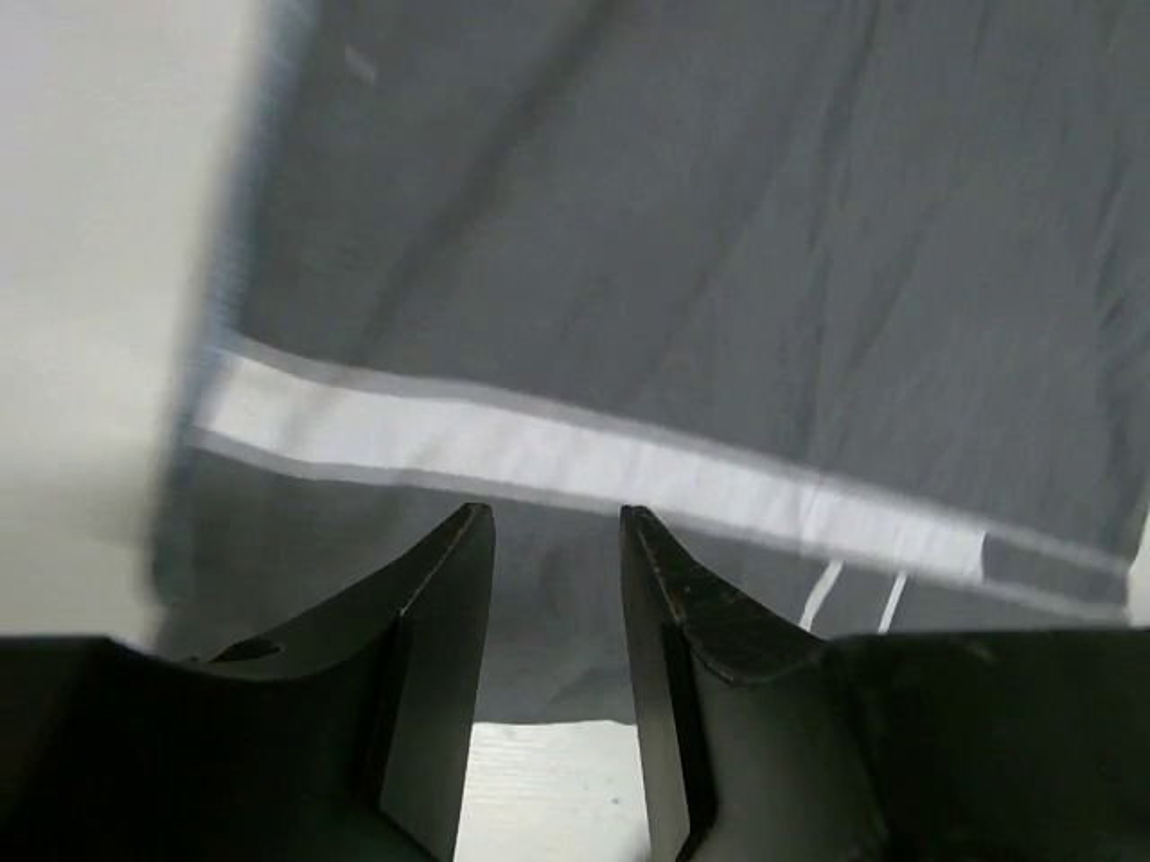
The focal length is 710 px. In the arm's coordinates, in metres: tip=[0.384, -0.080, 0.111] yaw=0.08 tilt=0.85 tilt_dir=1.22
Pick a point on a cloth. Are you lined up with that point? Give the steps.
Cloth: pixel (719, 270)
Going straight down, the gripper lands at: (444, 457)
Error right in the image ~ 0.105 m
Error up in the image ~ 0.063 m
Image right, in the arm's axes = (cos(yaw), sin(yaw)) = (cos(0.08), sin(0.08)) = (0.997, 0.080)
Image up, in the arm's axes = (-sin(yaw), cos(yaw)) = (-0.080, 0.997)
Move = error right * image right + error up * image up = 0.105 * (0.997, 0.080) + 0.063 * (-0.080, 0.997) = (0.100, 0.071) m
New position = tip + move = (0.384, -0.080) + (0.100, 0.071) = (0.484, -0.009) m
Length of the move = sqrt(0.100**2 + 0.071**2) = 0.123 m
Lined up (within 0.02 m)? 0.123 >= 0.02, so no
